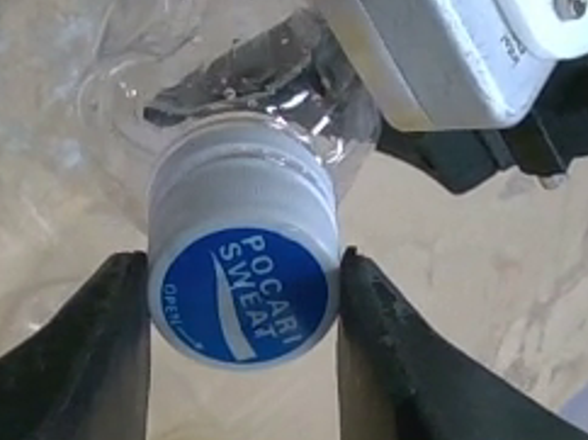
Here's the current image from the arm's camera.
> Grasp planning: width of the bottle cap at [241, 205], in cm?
2.7 cm
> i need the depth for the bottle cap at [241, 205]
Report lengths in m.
0.137 m
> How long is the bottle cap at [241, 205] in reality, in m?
0.040 m
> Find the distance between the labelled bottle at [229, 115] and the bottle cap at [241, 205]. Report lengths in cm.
3.2 cm
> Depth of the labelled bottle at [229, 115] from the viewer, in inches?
6.5 in
